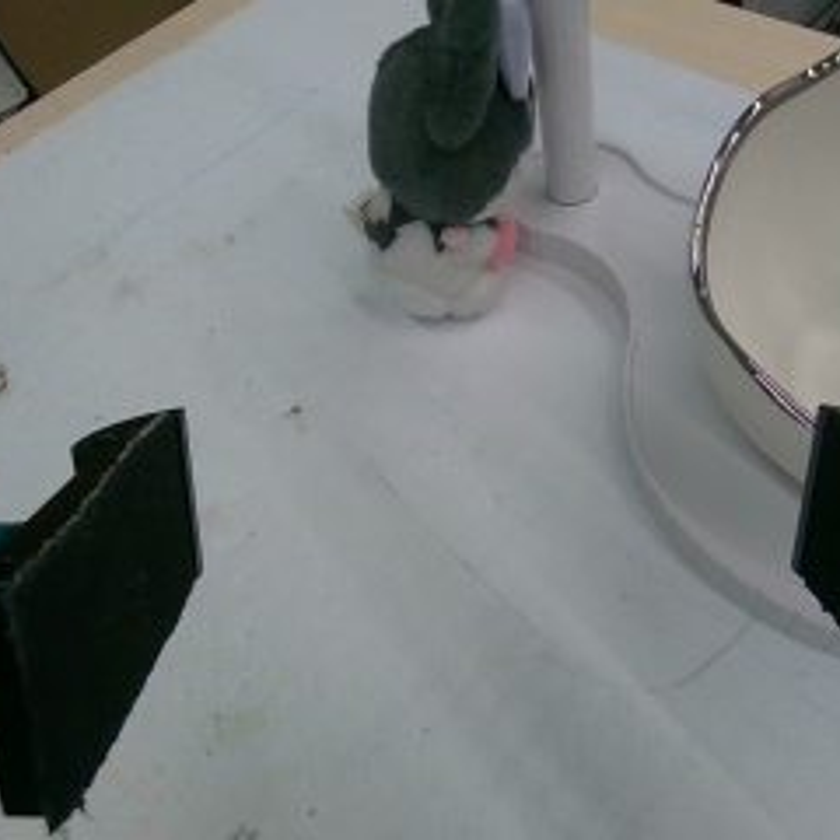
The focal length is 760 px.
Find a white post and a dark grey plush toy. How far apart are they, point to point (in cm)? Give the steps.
White post: at (572, 166), depth: about 29.3 cm
Dark grey plush toy: at (449, 92), depth: about 20.8 cm
Difference in the image plane: about 5.2 cm
Depth difference = 29.3 - 20.8 = 8.5 cm
Distance = sqrt(difference in the image plane^2 + depth difference^2) = sqrt(5.2^2 + 8.5^2) = 10.0 cm
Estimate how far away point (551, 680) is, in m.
0.215
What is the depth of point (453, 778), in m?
0.207
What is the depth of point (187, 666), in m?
0.242
